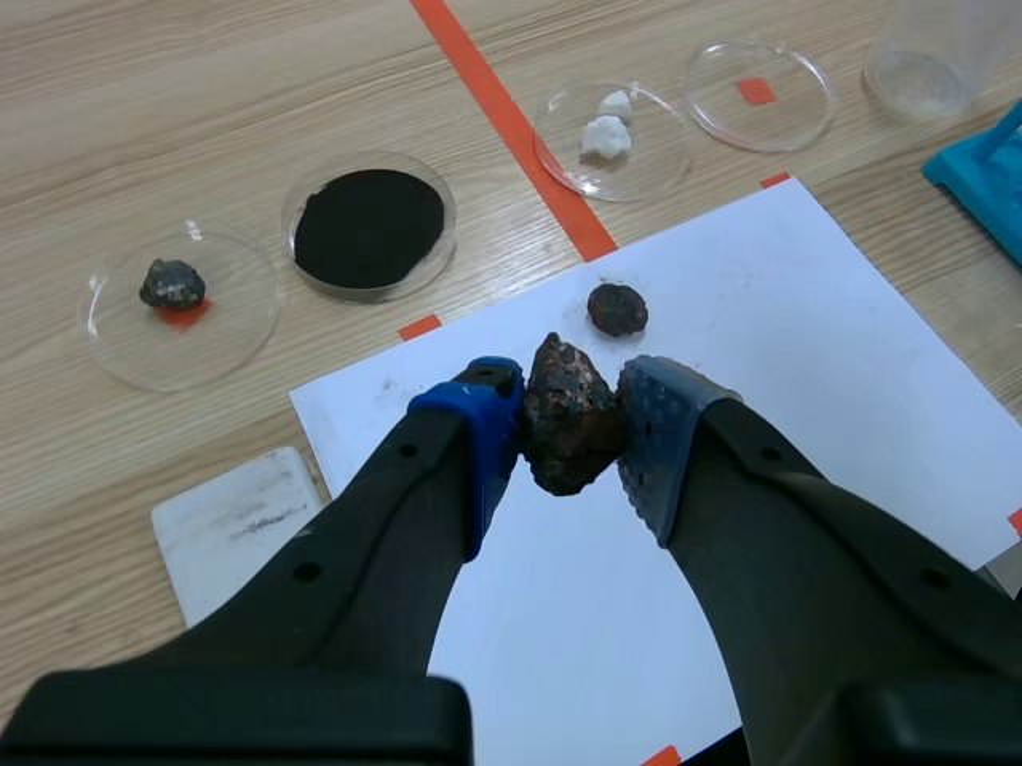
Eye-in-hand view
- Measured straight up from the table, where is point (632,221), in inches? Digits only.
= 0.0
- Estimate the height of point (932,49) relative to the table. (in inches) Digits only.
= 1.1
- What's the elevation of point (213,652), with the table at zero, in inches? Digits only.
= 7.4
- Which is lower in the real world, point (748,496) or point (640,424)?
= point (640,424)
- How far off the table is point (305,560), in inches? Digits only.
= 7.1
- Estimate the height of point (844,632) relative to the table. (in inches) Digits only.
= 7.1
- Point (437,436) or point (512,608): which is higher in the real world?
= point (437,436)
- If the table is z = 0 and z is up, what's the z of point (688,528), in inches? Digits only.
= 5.7
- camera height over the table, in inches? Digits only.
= 10.3
